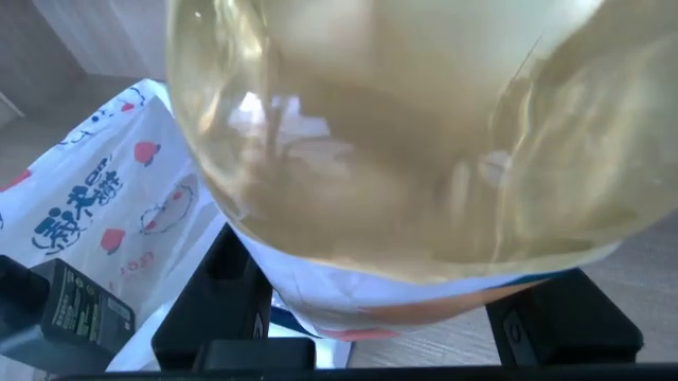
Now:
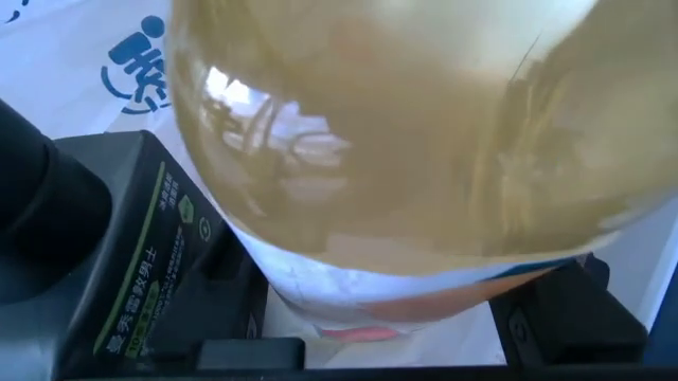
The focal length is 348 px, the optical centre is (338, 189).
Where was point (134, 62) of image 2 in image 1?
[47, 229]
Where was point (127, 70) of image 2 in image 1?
[44, 234]
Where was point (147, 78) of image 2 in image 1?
[56, 234]
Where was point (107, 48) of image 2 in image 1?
[33, 227]
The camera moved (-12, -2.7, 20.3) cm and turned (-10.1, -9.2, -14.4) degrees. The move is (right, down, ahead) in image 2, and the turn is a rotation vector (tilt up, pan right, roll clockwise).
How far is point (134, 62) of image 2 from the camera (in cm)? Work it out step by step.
Same point in image 1: (47, 229)
Lens distortion: small
Corrected for the turn = (47, 229) rotated by (10.1, 9.2, 14.4) degrees = (135, 107)
Disparity in y = 107 - 62 = 45 px
Pixels from centre = 107 - 189 = -82 px
Depth = (focal length * move down - pixels from centre * move ahead) / disparity = (348 * (-2.7) - (-82) * 20.3) / 45 = (-939.6 - (-1664.6)) / 45 = 725 / 45 = 16.1 cm
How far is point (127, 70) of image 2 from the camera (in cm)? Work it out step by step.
Same point in image 1: (44, 234)
Lens distortion: small
Corrected for the turn = (44, 234) rotated by (10.1, 9.2, 14.4) degrees = (132, 111)
Disparity in y = 111 - 70 = 41 px
Pixels from centre = 111 - 189 = -78 px
Depth = (focal length * move down - pixels from centre * move ahead) / disparity = (348 * (-2.7) - (-78) * 20.3) / 41 = (-939.6 - (-1583.4)) / 41 = 643.8 / 41 = 15.7 cm
